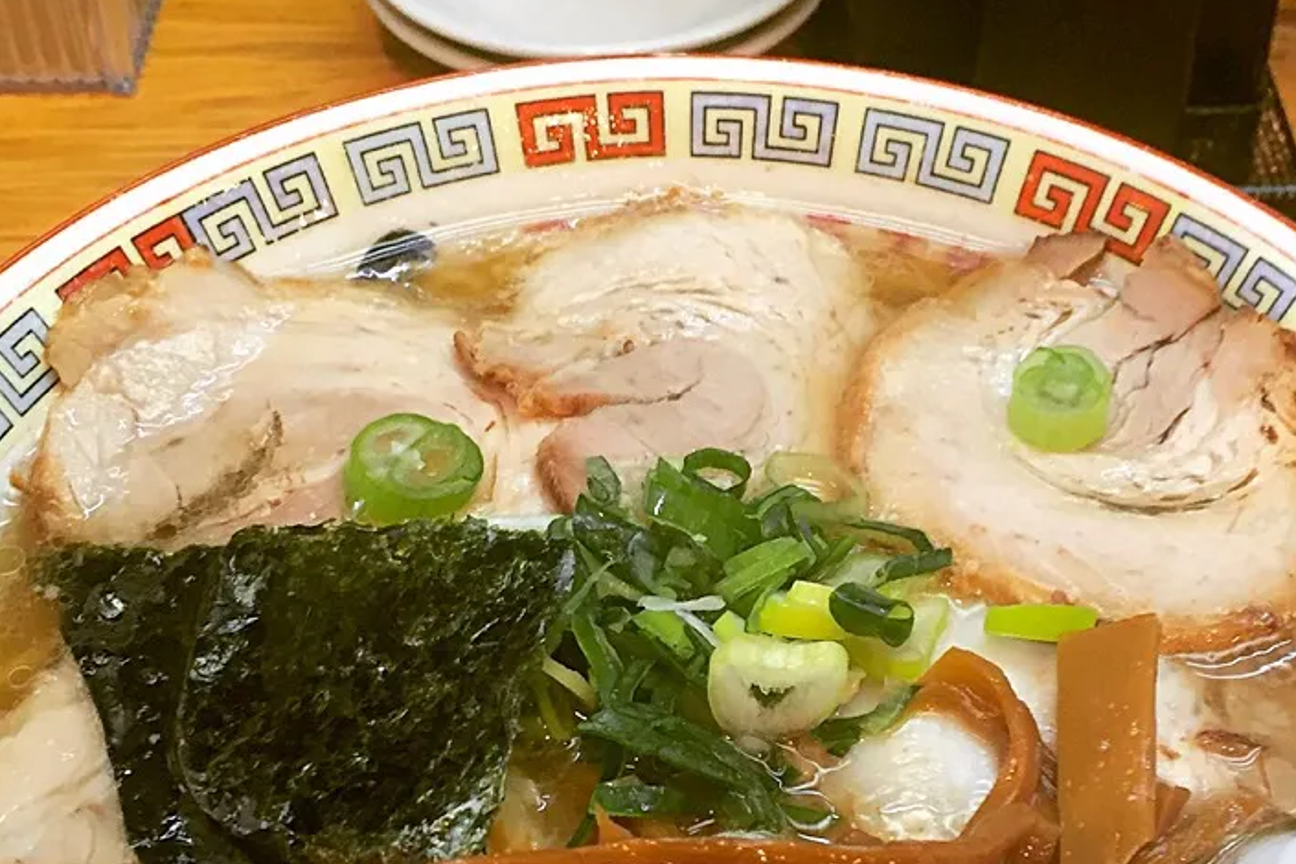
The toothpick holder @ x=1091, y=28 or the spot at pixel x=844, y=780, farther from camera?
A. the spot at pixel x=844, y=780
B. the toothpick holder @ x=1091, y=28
B. the toothpick holder @ x=1091, y=28
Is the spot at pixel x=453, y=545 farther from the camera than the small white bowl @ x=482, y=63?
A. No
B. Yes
A. No
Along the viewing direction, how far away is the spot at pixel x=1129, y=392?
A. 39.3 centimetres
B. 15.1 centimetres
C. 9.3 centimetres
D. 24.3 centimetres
A. 39.3 centimetres
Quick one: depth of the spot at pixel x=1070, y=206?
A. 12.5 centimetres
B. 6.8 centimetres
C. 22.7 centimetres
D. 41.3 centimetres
D. 41.3 centimetres
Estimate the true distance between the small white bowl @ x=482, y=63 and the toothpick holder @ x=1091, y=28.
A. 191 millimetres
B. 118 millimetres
B. 118 millimetres
